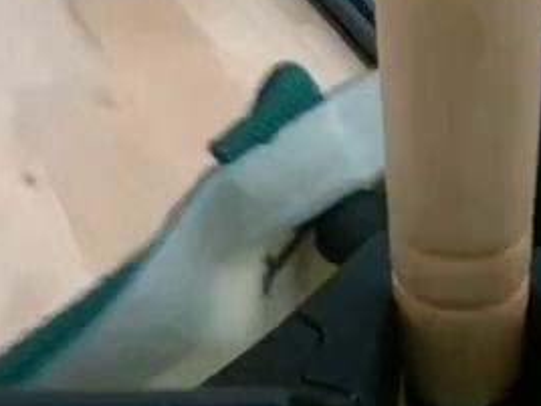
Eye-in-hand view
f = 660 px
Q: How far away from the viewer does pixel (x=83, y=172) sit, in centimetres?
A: 29.7 centimetres
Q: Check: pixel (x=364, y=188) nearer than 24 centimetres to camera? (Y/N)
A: Y
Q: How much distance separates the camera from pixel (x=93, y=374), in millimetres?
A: 129 millimetres
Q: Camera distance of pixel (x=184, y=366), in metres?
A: 0.132 metres
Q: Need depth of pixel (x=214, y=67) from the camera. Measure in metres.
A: 0.336 metres
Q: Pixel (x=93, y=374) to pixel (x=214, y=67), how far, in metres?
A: 0.230 metres
